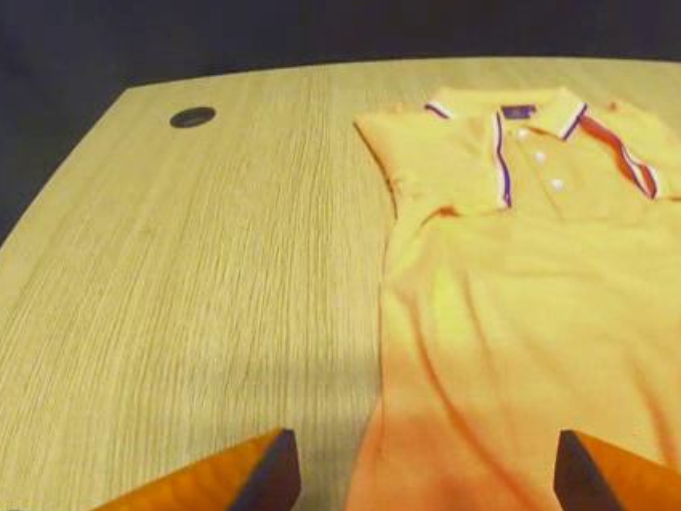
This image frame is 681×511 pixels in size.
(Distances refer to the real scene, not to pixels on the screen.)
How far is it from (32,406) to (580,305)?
0.373 meters

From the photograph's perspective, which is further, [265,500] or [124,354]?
[124,354]

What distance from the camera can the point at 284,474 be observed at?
137mm

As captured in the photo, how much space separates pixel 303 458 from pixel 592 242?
0.263m

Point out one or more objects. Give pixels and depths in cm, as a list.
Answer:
- shirt [588, 346]: 27.9 cm
- bench [124, 282]: 37.0 cm

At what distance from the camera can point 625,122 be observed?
1.493ft

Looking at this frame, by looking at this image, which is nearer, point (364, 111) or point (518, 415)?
point (518, 415)

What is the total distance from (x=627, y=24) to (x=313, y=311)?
653mm

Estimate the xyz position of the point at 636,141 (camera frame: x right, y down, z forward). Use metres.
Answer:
(0.285, -0.125, 0.426)

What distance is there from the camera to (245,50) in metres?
0.655

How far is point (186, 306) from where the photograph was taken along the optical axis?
0.346 metres

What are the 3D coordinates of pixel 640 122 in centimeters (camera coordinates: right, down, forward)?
(30.9, -15.7, 45.2)

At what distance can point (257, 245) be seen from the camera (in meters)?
0.388

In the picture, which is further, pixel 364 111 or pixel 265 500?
pixel 364 111

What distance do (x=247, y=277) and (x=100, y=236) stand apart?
6.34 inches

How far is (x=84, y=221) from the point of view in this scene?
0.436m

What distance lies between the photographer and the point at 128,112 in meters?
0.617

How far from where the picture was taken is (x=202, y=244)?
0.396m
